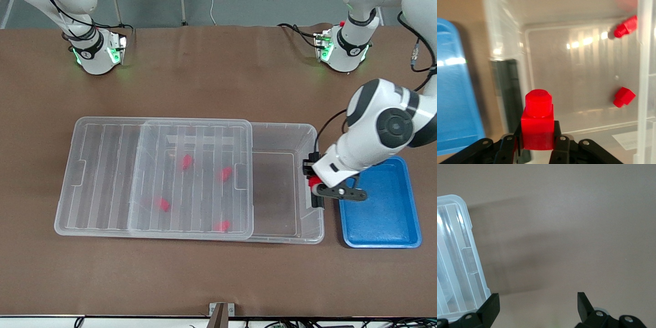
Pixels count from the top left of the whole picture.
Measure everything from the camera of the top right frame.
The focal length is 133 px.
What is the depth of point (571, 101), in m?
0.39
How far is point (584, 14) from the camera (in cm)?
33.4
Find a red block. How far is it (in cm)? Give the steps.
Location: (537, 124)
Opposite edges: (537, 89), (537, 150)
Apparent span = 150 - 89 = 61 px
True span ≈ 6.1 cm
Distance from the camera = focal length · true span / apparent span = 133 · 6.1 / 61 = 13.3 cm
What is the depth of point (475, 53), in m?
0.33
